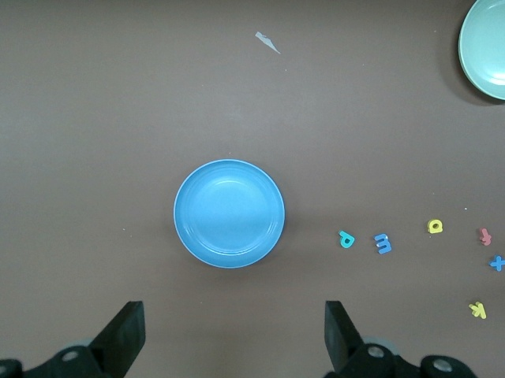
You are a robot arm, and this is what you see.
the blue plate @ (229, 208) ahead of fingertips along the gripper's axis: 400 mm
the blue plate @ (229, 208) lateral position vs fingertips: Left: 38 mm
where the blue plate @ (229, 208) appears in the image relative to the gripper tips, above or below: Above
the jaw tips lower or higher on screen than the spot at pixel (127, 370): Higher
